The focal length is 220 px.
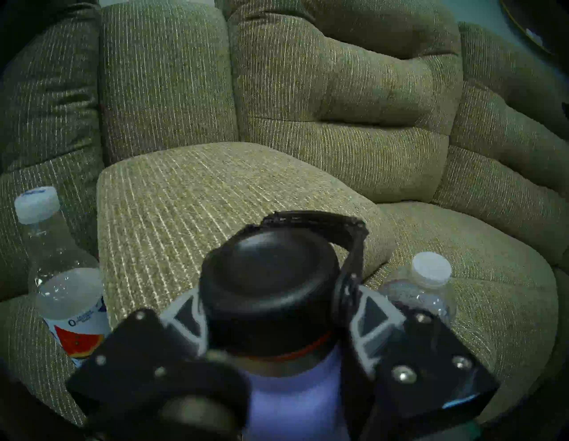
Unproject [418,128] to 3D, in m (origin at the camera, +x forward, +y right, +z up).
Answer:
(0.557, 0.377, 0.253)

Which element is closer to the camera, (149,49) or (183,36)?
(149,49)

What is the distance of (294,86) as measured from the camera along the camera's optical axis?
431 mm

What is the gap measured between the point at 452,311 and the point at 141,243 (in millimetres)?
237

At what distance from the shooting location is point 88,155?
0.28 meters

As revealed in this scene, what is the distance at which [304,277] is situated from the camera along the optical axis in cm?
8.1

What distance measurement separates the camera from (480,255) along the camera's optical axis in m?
0.41

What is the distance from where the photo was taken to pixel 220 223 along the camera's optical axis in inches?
7.26

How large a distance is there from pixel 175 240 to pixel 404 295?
177 millimetres

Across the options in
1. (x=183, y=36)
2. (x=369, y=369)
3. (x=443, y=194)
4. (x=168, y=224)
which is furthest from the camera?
(x=443, y=194)

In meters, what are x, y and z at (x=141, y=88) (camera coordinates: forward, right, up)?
(0.358, -0.268, 0.248)

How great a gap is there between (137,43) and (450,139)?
33.58 inches

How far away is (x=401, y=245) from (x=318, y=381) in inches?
15.65

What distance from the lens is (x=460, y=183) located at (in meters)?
0.61

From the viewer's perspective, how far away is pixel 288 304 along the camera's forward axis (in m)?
0.07

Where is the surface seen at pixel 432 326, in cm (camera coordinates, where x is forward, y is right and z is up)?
(6.9, 5.3, -3.8)

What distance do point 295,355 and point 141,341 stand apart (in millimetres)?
56

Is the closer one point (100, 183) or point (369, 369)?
point (369, 369)

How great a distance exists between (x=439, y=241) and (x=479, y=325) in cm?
24.4

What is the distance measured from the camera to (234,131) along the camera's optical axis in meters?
0.51

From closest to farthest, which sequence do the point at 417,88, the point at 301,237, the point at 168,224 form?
the point at 301,237, the point at 168,224, the point at 417,88

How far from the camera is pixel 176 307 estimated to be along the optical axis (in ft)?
0.28

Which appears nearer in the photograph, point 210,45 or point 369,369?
point 369,369
